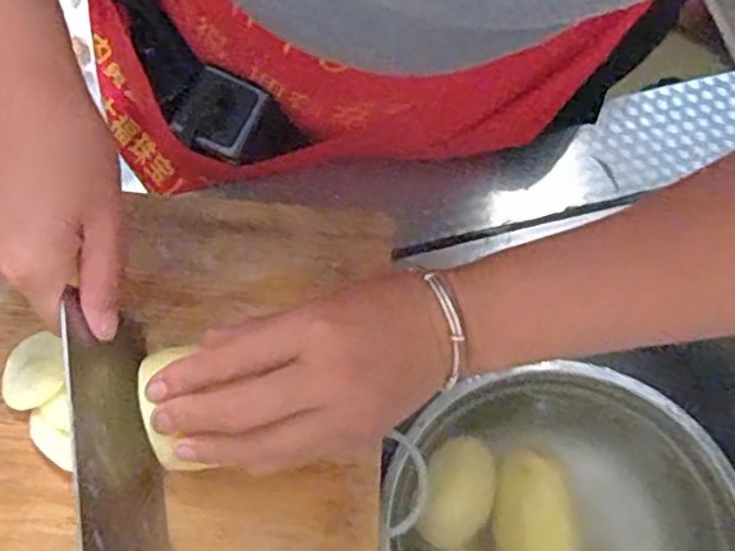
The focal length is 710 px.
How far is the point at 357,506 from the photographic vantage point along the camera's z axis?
0.382 m

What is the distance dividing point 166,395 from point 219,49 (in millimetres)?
211

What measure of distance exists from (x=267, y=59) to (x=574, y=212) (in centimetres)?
21.5

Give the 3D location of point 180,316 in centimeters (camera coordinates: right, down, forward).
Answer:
(-10.9, 2.3, 39.8)

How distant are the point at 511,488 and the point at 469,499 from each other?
0.104ft

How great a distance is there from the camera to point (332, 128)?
0.433 meters

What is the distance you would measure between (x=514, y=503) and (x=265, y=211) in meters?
0.289

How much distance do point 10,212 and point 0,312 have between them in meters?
0.112

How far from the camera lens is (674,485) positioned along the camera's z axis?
1.906ft

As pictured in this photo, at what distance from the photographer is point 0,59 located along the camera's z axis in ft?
0.981

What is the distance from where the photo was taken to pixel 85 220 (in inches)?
12.47

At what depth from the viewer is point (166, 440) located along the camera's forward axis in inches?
13.16

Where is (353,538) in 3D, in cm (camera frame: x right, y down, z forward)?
(-1.0, 13.7, 37.7)

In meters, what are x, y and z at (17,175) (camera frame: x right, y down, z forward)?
(-0.163, -0.046, 0.307)

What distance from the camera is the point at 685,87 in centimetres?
51.9

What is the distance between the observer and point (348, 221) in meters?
0.431

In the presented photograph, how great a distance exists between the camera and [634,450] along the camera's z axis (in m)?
0.597

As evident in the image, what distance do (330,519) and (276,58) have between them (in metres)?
0.251
